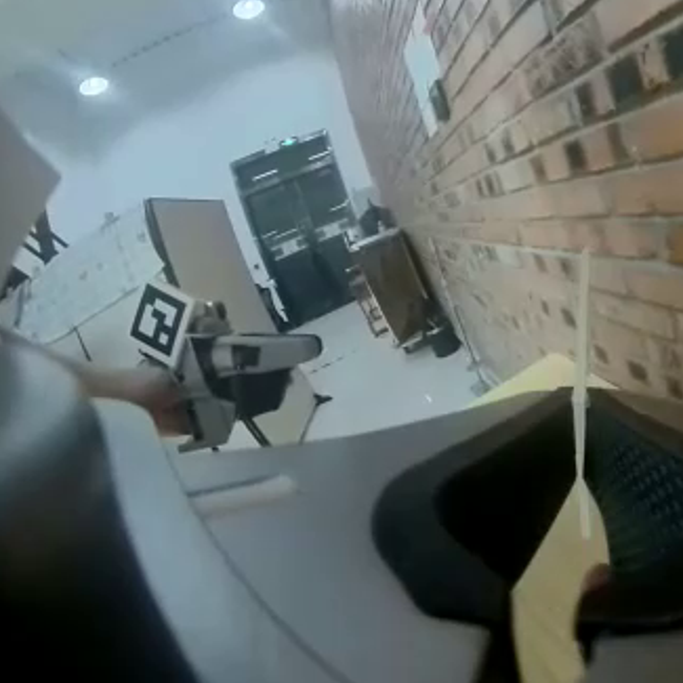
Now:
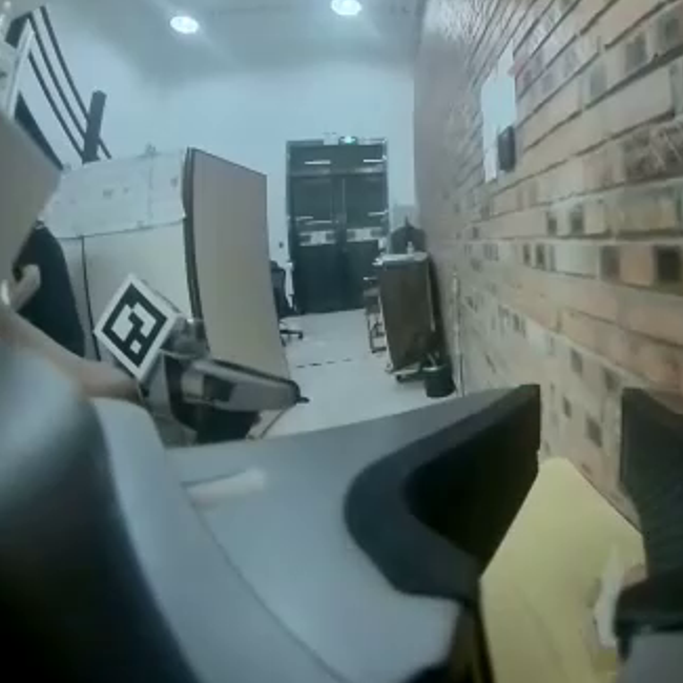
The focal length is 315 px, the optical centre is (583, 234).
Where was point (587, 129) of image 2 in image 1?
[496, 65]
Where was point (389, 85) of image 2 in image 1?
[313, 74]
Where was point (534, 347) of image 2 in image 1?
[508, 267]
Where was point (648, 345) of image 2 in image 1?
[580, 224]
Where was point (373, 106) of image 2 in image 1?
[303, 100]
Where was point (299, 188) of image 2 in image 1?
[256, 205]
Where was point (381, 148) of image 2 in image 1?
[323, 140]
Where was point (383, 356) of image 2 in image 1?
[386, 336]
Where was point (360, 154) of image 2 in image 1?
[304, 152]
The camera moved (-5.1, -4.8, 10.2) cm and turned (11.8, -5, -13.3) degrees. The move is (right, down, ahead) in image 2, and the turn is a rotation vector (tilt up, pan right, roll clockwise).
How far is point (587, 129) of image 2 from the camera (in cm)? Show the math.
Match in image 1: (496, 65)
Lens distortion: too large to triangulate
Depth ≈ 44.2 cm
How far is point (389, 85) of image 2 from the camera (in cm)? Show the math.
Match in image 1: (313, 74)
Lens distortion: too large to triangulate
Depth ≈ 486.9 cm
